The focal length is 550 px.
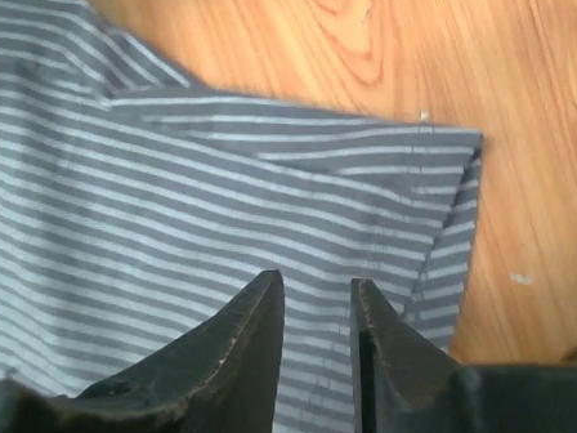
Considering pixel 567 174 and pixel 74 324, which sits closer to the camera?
pixel 567 174

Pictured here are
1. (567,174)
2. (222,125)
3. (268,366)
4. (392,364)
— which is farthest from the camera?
(222,125)

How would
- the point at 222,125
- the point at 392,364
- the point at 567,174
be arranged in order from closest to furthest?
the point at 392,364 → the point at 567,174 → the point at 222,125

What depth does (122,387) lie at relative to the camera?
0.255ft

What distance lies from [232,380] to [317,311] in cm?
10.8

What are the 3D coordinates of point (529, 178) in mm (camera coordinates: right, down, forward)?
(81, -13, 178)

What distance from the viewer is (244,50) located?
0.672 feet

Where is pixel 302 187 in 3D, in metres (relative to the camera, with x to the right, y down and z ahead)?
(0.005, -0.010, 0.198)

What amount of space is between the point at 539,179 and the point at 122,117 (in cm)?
15.3

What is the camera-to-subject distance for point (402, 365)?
0.082 m

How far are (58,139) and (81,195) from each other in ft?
0.078

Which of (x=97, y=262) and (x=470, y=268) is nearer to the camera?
(x=470, y=268)

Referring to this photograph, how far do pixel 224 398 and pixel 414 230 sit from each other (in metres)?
0.118

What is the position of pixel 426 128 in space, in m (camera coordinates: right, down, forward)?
(0.048, -0.030, 0.186)

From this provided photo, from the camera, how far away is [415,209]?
187 mm

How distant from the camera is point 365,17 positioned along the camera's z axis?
0.636ft

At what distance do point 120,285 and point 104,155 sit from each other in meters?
0.050

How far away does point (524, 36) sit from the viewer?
0.590ft

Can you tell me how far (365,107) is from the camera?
193 mm

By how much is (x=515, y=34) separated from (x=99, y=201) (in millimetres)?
163

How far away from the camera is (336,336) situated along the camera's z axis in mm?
194

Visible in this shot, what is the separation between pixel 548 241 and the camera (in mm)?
176

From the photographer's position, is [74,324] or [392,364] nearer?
[392,364]
